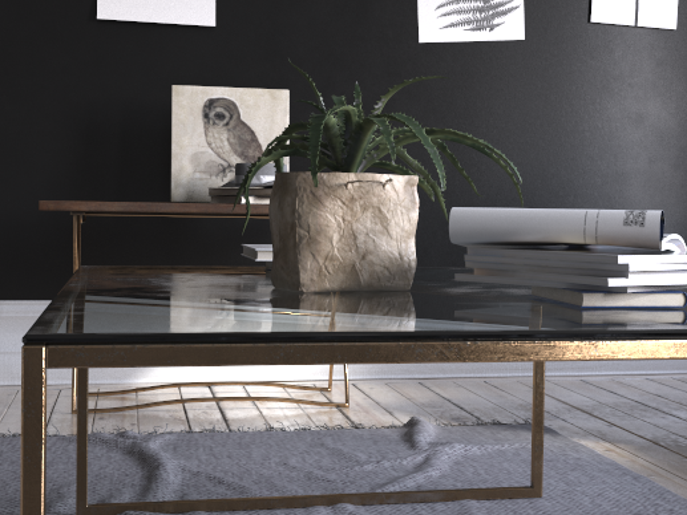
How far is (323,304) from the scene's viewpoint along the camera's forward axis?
1.66 meters

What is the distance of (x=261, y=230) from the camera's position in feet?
15.8

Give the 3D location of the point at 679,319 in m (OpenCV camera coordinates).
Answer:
(0.43, 0.08, 1.50)

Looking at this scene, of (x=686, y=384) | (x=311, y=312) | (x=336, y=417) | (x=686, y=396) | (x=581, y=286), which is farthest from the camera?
(x=686, y=384)

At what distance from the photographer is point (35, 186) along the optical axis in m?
4.65

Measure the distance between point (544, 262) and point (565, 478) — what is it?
4.93 feet

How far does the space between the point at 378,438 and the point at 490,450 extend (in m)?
0.37

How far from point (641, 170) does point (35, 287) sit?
2585 mm

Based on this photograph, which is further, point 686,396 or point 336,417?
point 686,396

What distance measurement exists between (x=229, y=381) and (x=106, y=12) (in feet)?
4.97

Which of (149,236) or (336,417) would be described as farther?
(149,236)

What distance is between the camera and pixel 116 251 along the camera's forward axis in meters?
4.71

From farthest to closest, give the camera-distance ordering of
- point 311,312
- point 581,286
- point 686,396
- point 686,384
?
point 686,384 > point 686,396 > point 581,286 > point 311,312

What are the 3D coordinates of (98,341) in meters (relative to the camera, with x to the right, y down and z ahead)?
(-0.25, 0.09, 1.24)

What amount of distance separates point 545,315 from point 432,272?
3.37 feet

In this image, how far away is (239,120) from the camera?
176 inches

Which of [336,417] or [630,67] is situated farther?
[630,67]

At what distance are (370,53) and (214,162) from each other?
0.87m

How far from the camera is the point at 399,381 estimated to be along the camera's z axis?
15.9 feet

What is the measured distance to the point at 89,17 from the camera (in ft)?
15.3

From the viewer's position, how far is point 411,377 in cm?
491

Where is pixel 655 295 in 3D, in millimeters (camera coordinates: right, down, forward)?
(444, 54, 1655)

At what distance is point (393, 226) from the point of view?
1.92 m
